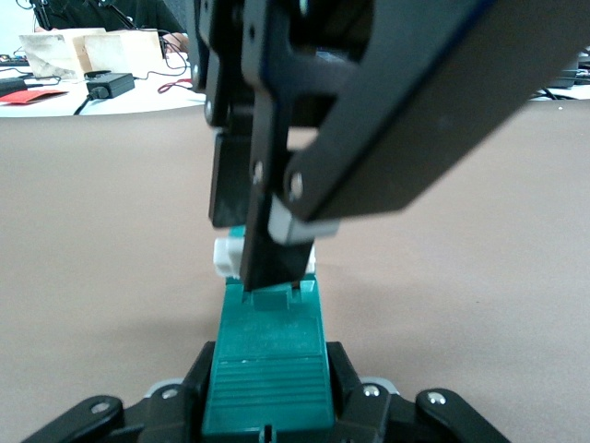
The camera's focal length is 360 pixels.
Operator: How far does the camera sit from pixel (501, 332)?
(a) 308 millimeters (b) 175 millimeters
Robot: (b) 175 millimeters
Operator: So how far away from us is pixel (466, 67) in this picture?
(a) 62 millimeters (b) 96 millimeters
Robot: (a) 62 millimeters
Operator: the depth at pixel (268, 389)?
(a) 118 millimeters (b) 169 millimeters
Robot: (a) 118 millimeters
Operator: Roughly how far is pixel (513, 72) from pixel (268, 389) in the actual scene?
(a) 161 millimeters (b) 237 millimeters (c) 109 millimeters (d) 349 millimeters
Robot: (c) 109 millimeters
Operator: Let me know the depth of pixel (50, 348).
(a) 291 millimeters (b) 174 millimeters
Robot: (b) 174 millimeters
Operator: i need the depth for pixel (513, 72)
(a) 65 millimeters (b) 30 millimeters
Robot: (a) 65 millimeters
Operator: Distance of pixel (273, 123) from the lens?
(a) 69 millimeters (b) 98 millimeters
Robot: (b) 98 millimeters
